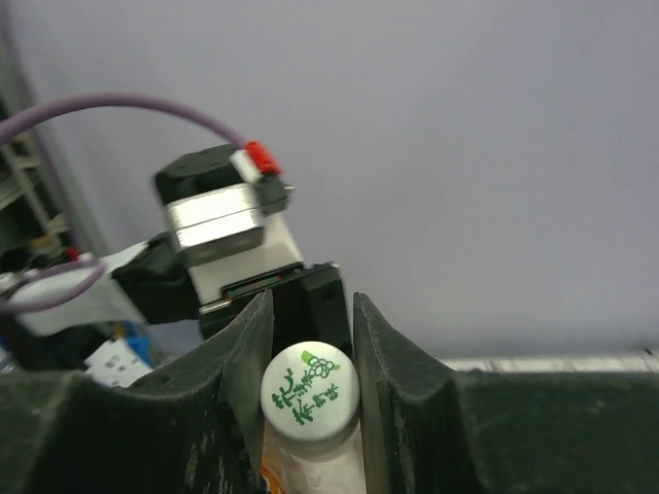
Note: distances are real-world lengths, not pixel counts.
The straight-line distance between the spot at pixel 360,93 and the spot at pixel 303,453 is 51 centimetres.
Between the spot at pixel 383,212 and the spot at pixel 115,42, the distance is 44 centimetres.
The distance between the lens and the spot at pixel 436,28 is 50 centimetres.
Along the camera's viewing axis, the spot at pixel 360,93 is 55 centimetres out.
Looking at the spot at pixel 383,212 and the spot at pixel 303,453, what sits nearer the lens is the spot at pixel 303,453.
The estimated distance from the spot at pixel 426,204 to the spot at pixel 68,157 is 56 centimetres.
